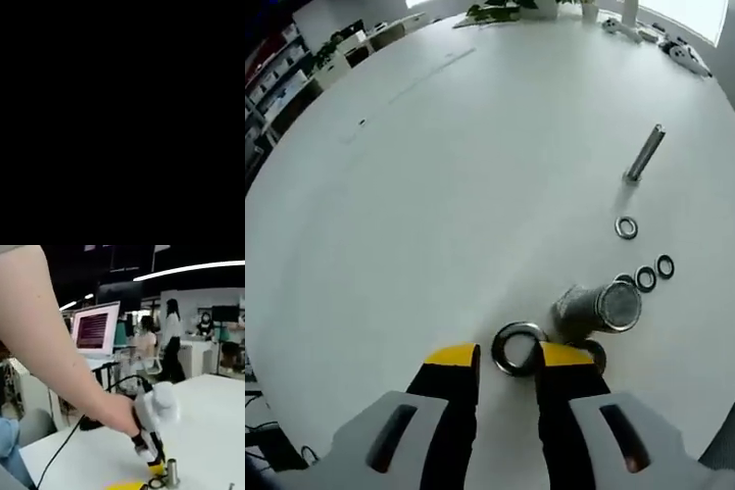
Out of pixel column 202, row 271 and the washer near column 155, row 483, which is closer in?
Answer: washer near column 155, row 483
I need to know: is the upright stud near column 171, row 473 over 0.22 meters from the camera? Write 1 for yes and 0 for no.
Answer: 1
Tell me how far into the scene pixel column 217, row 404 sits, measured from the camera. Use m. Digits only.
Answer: 0.72
